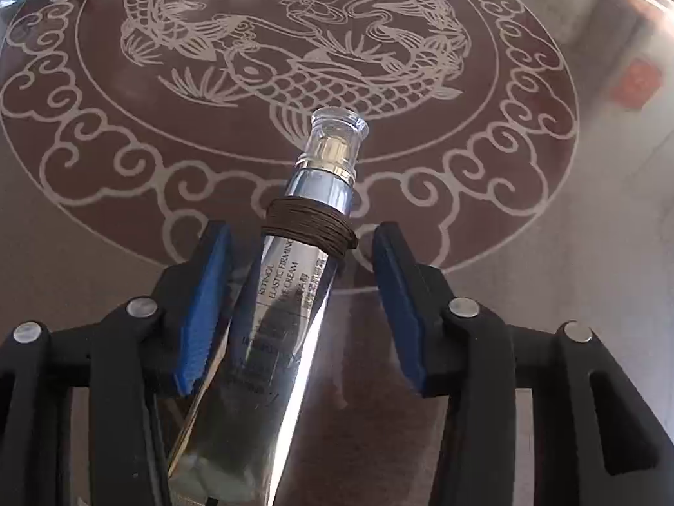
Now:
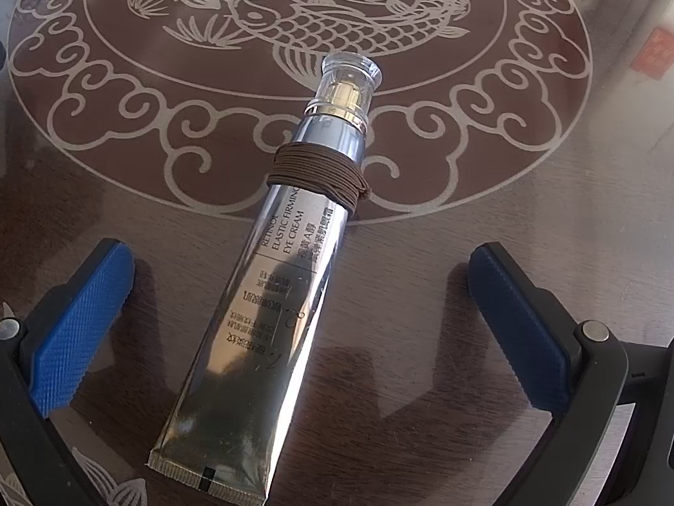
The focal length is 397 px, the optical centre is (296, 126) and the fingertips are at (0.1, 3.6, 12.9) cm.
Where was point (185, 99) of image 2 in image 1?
[182, 159]
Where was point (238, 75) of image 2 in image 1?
[235, 135]
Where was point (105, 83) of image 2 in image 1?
[99, 134]
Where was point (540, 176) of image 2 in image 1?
[526, 240]
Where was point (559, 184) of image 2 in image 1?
[544, 246]
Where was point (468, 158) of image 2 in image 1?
[459, 225]
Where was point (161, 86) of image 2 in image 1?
[157, 143]
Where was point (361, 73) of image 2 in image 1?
[348, 128]
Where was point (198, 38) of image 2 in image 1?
[194, 93]
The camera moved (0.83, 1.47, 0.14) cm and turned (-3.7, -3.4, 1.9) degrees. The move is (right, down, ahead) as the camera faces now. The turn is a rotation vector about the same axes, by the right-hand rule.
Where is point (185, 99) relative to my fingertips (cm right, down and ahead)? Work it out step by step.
In image 1: (182, 159)
Lens distortion: small
Corrected for the turn = (182, 159) rotated by (3.7, 3.4, -1.9) degrees = (208, 136)
Disparity in y = 136 - 99 = 37 px
Pixels from centre = 136 - 126 = 10 px
Depth = (focal length * move down - pixels from centre * move ahead) / disparity = (397 * 1.47 - 10 * 0.14) / 37 = (583.59 - 1.4) / 37 = 582.19 / 37 = 15.7 cm
Right of the camera ≈ -4.6 cm
Down from the camera ≈ -1.1 cm
Offset = (right, down, depth) - fingertips = (-4.6, -1.1, 15.7) - (0.1, 3.6, 12.9) = (-4.7, -4.7, 2.8) cm
Between the fingers? no
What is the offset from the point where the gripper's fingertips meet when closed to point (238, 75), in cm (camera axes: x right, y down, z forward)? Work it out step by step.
In image 1: (235, 135)
Lens distortion: small
Corrected for the turn = (235, 135) rotated by (3.7, 3.4, -1.9) degrees = (259, 111)
Disparity in y = 111 - 75 = 36 px
Pixels from centre = 111 - 126 = -15 px
Depth = (focal length * move down - pixels from centre * move ahead) / disparity = (397 * 1.47 - (-15) * 0.14) / 36 = (583.59 - (-2.1)) / 36 = 585.69 / 36 = 16.3 cm
Right of the camera = (x - centre x) * depth / focal length = (238 - 296) * 16.3 / 397 = -2.4 cm
Down from the camera = (y - centre y) * depth / focal length = (75 - 126) * 16.3 / 397 = -2.1 cm
Offset = (right, down, depth) - fingertips = (-2.4, -2.1, 16.3) - (0.1, 3.6, 12.9) = (-2.5, -5.7, 3.4) cm
Between the fingers? no
